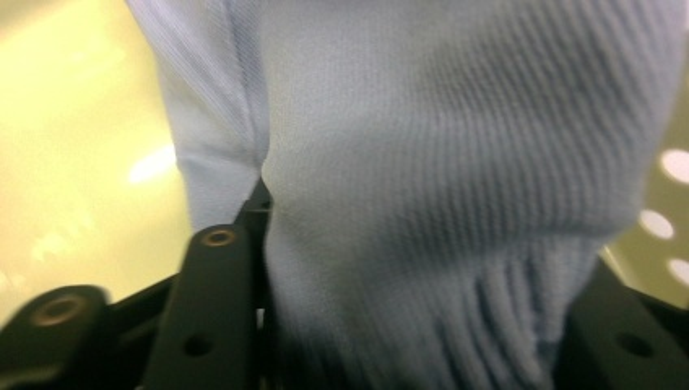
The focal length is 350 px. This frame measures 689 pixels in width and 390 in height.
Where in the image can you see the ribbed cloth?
(454, 177)

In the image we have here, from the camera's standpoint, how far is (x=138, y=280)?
0.139 metres
